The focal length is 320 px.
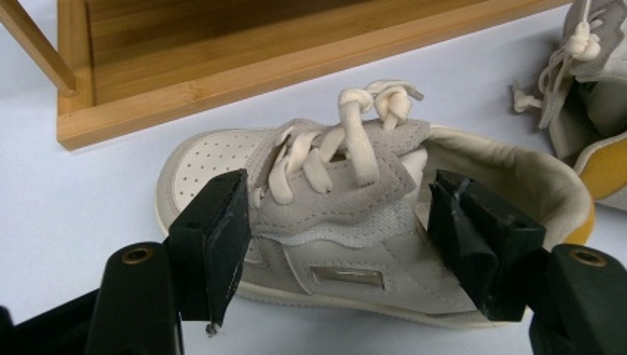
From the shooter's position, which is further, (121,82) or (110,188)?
(121,82)

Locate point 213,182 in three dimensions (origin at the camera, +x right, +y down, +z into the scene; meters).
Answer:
(-0.028, 0.001, 0.089)

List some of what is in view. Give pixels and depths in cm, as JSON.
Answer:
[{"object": "sneaker", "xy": [333, 193], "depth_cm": 9.4}]

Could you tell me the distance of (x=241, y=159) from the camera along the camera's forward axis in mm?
129

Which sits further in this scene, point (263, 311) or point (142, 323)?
point (263, 311)

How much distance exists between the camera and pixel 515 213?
0.240ft

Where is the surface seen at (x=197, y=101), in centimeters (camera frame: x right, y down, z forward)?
(-7.1, -4.7, 19.6)

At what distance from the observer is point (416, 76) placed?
0.725 ft

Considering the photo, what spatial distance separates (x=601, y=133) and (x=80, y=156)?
0.971 feet

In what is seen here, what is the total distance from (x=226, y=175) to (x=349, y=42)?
0.562ft

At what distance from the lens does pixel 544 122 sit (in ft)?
0.59

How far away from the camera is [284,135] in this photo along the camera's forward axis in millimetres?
110

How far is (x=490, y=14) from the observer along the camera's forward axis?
24.9cm

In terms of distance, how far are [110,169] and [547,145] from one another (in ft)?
0.83

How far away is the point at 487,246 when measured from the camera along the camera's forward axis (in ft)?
0.24

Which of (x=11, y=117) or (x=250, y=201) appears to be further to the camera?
(x=11, y=117)

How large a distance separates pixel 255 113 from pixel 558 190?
159mm

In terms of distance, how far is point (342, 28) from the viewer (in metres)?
0.24
